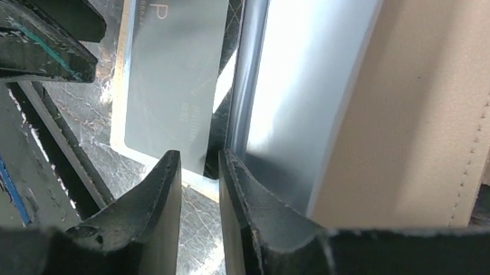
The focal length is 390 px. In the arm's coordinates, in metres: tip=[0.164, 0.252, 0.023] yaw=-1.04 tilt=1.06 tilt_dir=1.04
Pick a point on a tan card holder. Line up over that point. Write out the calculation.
Tan card holder: pixel (427, 101)
Spot straight below the gripper: (208, 156)
Error right in the picture ≈ 0.074 m
Error up in the picture ≈ 0.021 m
Picture right, in the arm's axes = (cos(yaw), sin(yaw)) = (cos(-1.04), sin(-1.04)) = (0.506, -0.862)
Picture up, in the arm's axes = (-sin(yaw), cos(yaw)) = (0.862, 0.506)
Move = error right · picture right + error up · picture up = 0.074 · (0.506, -0.862) + 0.021 · (0.862, 0.506) = (0.056, -0.053) m
Goal = tip + move = (0.164, 0.252) + (0.056, -0.053) = (0.220, 0.199) m
Distance to move = √(0.056² + (-0.053)²) = 0.077 m
Lined up already (within 0.02 m)? 0.077 ≥ 0.02, so no
